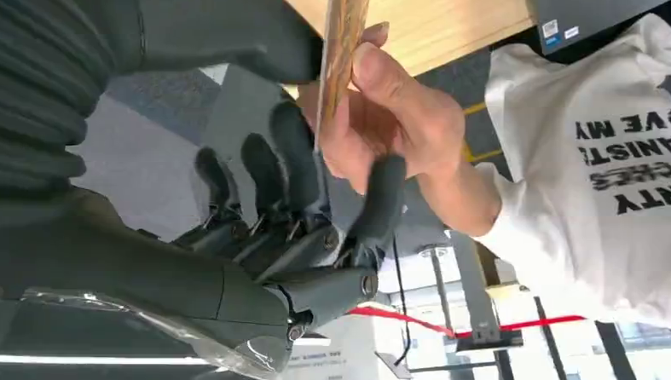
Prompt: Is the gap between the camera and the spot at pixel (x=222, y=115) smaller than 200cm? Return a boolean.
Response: true

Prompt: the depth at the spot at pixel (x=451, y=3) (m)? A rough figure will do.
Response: approx. 0.43m

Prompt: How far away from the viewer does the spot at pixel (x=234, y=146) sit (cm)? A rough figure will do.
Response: approx. 125cm

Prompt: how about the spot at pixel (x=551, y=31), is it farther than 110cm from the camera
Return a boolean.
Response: false

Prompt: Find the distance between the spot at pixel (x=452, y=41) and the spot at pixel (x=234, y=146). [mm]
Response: approx. 911mm

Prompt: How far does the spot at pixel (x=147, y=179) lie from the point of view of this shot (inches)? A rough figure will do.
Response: approx. 86in

